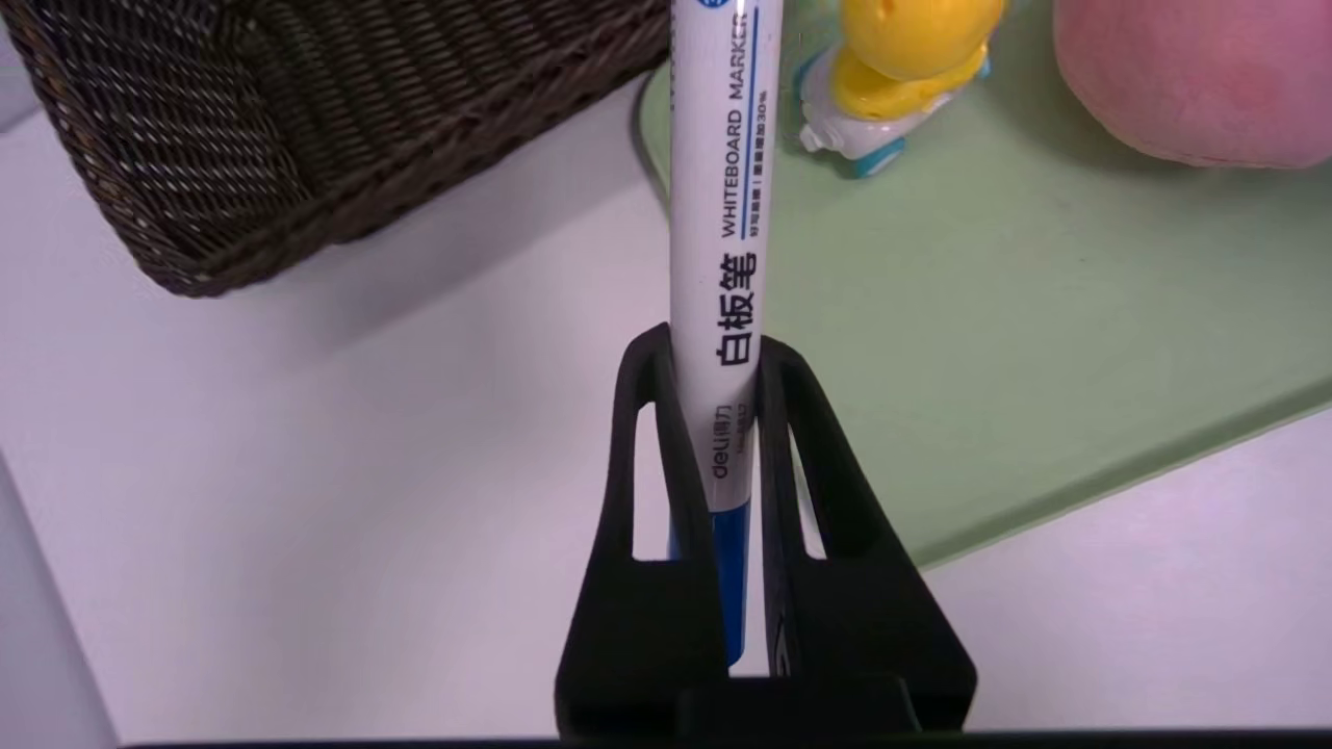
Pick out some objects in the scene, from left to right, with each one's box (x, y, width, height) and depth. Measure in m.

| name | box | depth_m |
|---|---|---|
| brown wicker basket | [0, 0, 669, 296] | 0.336 |
| green tray | [766, 2, 566, 562] | 0.304 |
| yellow toy figurine | [796, 0, 209, 178] | 0.228 |
| pink peach | [1054, 0, 278, 169] | 0.228 |

